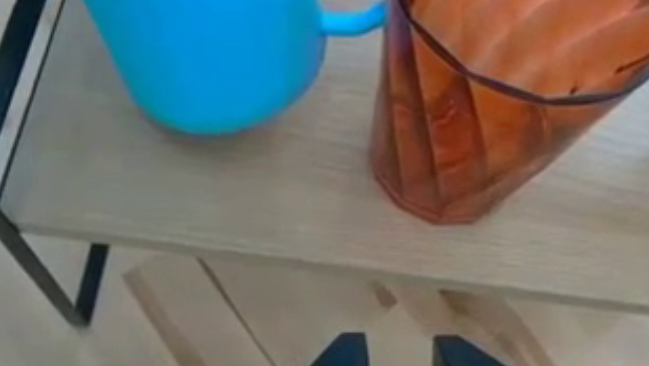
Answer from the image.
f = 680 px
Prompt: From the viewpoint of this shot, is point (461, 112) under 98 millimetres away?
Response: Nope

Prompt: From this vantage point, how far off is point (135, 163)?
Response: 293 millimetres

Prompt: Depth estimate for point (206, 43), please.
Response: 244 millimetres

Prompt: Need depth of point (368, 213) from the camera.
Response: 295 millimetres

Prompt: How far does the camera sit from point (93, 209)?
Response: 282 millimetres

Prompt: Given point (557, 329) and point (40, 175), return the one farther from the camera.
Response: Point (557, 329)

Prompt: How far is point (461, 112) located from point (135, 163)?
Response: 151 millimetres

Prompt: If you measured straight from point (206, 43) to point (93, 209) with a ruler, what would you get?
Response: 88 millimetres

